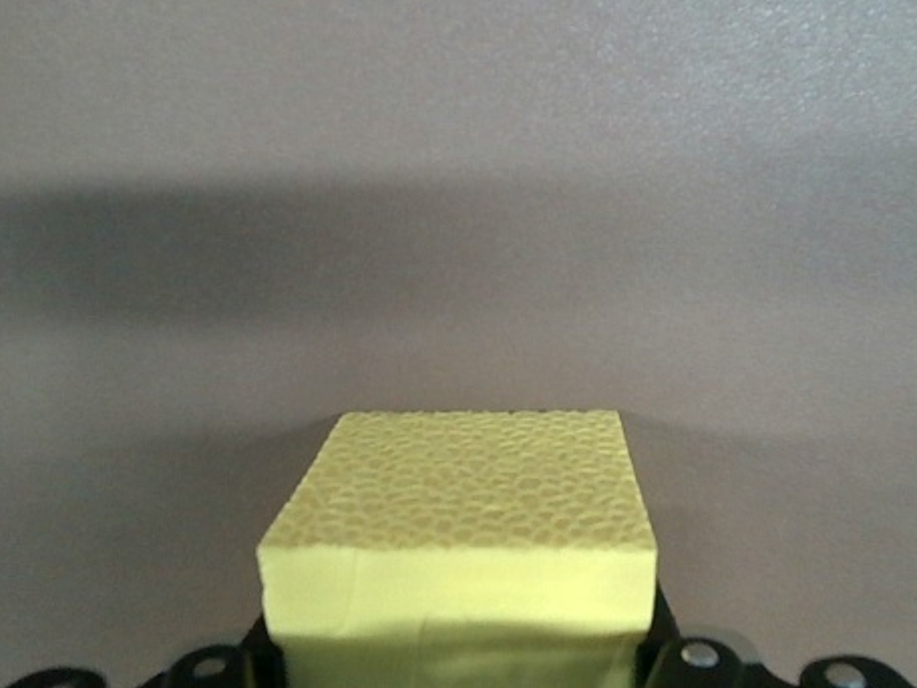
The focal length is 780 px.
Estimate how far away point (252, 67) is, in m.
0.154
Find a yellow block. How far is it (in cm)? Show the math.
Location: (457, 562)
Endpoints: (264, 593), (652, 593)
Span in the image = 652 - 264 = 388 px
Physical span ≈ 5.7 cm
Depth = focal length × physical span / span in the image = 780 × 5.7 / 388 = 11.5 cm
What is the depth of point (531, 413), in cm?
16.9
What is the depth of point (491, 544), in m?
0.114
